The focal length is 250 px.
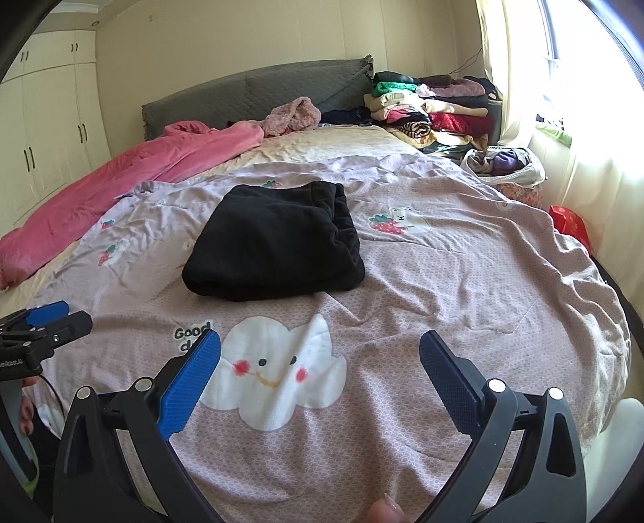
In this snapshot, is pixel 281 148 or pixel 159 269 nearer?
pixel 159 269

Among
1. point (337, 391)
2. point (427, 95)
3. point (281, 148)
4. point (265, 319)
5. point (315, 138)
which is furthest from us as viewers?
point (427, 95)

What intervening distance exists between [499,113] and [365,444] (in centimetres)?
200.3

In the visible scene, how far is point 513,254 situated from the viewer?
27.2cm

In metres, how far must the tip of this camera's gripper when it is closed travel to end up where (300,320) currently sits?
0.103

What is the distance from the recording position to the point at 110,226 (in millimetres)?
576

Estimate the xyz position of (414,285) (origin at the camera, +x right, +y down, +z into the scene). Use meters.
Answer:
(0.094, 0.021, 0.234)

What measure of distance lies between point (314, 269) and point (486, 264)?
21.9 centimetres

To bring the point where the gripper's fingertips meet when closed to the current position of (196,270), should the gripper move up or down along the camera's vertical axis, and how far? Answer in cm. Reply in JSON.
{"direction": "up", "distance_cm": 3.0}

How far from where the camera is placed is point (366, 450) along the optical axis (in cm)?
13.3

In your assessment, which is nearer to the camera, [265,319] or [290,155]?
[265,319]

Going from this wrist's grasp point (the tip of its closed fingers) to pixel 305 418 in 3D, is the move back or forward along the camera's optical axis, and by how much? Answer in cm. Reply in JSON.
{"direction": "forward", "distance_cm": 2.7}

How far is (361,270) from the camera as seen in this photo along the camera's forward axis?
251 mm

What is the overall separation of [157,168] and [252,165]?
1.627 ft

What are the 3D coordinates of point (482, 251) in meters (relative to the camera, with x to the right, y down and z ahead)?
(0.220, -0.017, 0.283)

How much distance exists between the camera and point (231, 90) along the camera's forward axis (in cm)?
164.2

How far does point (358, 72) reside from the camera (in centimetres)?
159.5

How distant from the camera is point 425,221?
1.169 ft

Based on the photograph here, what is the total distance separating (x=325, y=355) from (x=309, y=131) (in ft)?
5.117

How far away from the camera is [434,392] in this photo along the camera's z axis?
15.0cm

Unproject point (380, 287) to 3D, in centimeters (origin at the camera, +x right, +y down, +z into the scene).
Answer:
(6.0, 2.2, 23.7)

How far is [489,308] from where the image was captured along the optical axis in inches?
8.14

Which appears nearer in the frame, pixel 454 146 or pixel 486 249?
pixel 486 249

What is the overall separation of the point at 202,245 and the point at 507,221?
0.441 meters

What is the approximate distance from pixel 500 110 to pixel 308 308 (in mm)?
1945

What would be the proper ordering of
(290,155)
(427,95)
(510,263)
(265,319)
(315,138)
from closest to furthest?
1. (265,319)
2. (510,263)
3. (290,155)
4. (315,138)
5. (427,95)

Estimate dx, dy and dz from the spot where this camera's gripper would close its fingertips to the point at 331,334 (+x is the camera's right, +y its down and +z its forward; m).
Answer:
(0.009, 0.025, 0.080)
